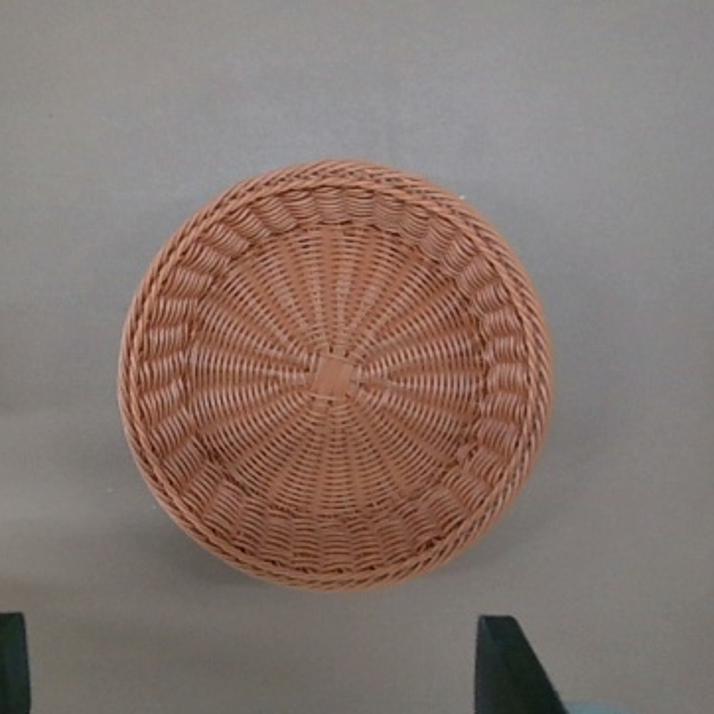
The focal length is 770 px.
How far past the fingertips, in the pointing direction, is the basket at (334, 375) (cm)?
The along-axis distance from the fingertips to the basket at (334, 375) works out to 39.8 cm.
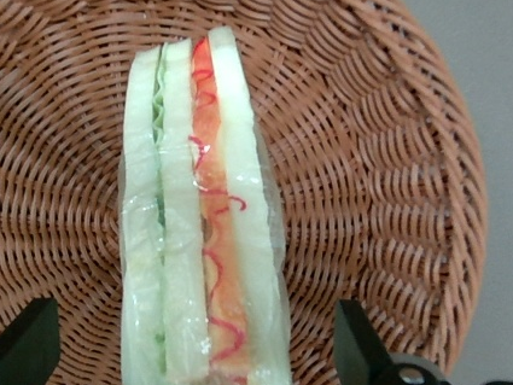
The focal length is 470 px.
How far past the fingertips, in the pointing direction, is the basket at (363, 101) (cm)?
The along-axis distance from the fingertips to the basket at (363, 101) works out to 6.9 cm.
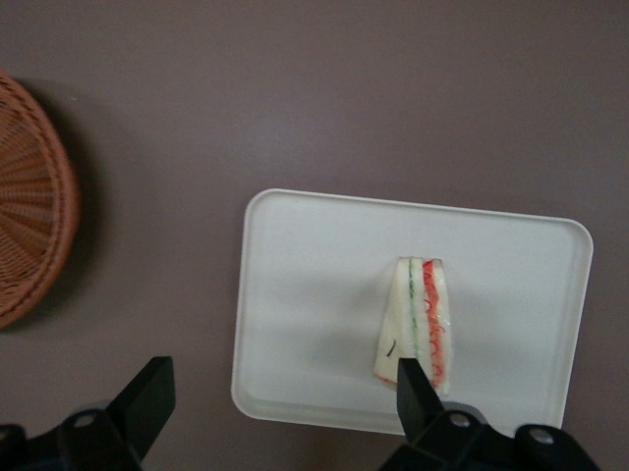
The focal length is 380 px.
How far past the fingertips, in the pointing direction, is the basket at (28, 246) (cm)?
The along-axis distance from the fingertips to the basket at (28, 246) works out to 26.3 cm.
